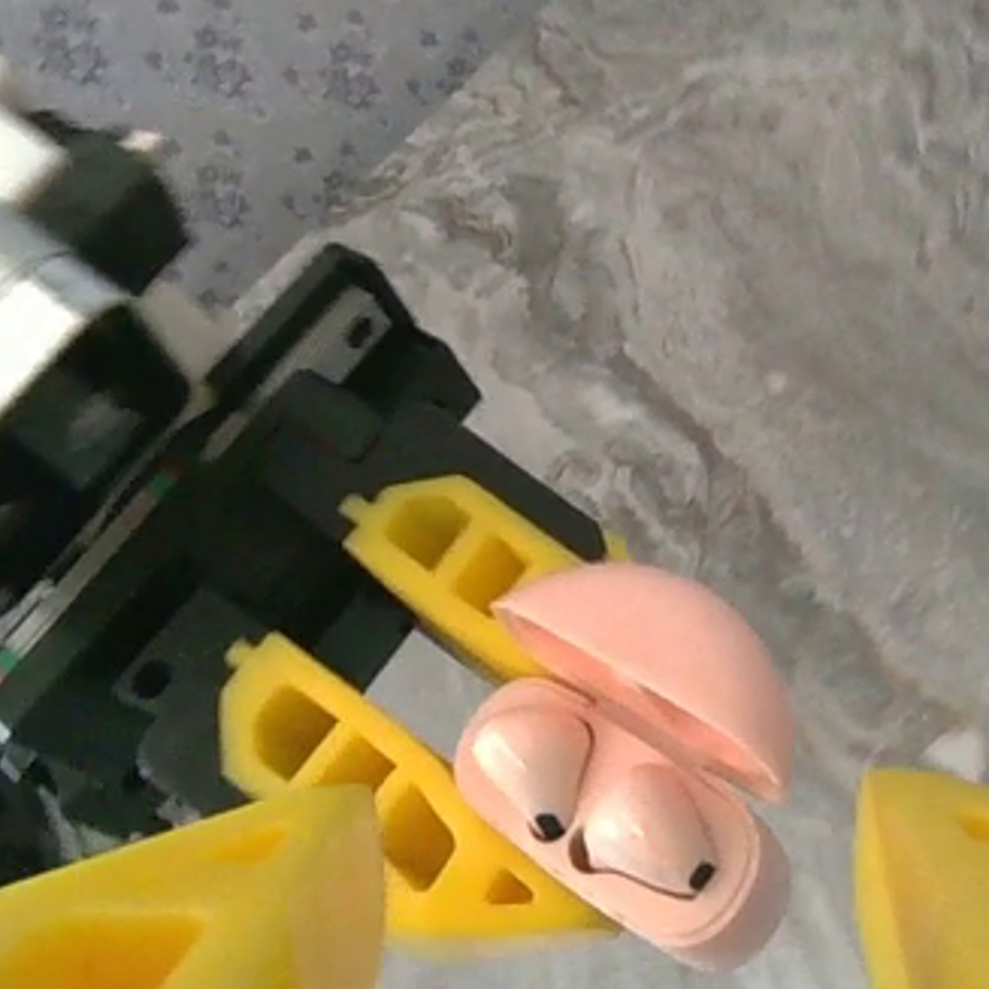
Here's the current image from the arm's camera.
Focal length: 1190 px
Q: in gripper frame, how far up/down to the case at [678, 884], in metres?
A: Go 0.045 metres down.
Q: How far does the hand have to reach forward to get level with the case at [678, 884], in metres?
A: About 0.034 metres along the axis.
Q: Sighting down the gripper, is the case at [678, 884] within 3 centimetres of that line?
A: No.
